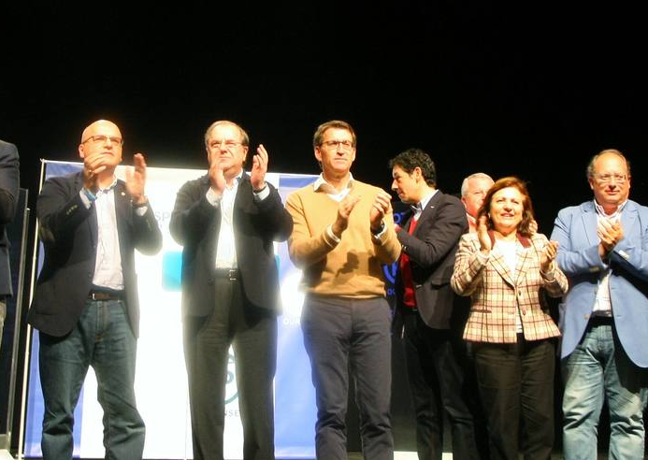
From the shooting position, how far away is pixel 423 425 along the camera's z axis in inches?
156

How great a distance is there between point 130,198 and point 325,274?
853mm

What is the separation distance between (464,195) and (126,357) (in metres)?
2.07

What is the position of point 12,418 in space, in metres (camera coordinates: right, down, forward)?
(-1.98, 1.20, 5.31)

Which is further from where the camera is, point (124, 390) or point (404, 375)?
point (404, 375)

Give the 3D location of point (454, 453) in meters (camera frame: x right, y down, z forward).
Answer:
(0.56, 0.98, 3.83)

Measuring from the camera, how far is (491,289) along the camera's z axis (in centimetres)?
366

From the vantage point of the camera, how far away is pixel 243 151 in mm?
3397

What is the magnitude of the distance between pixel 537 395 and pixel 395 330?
84cm

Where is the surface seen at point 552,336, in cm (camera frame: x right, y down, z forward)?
(94, 44, 366)

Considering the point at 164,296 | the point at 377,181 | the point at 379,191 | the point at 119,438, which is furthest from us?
the point at 377,181

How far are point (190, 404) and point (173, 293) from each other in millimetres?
1955

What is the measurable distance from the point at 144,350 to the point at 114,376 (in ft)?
6.25

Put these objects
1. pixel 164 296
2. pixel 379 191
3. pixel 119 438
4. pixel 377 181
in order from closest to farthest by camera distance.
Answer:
pixel 119 438
pixel 379 191
pixel 164 296
pixel 377 181

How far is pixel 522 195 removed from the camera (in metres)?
3.75

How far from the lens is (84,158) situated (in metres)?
3.05

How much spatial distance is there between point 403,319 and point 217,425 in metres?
1.26

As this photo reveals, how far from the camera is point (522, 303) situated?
12.0 ft

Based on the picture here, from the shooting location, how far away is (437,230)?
12.9ft

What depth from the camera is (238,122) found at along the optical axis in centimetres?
630

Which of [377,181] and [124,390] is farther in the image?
[377,181]

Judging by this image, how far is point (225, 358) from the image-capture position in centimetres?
328

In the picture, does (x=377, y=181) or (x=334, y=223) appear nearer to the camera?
(x=334, y=223)
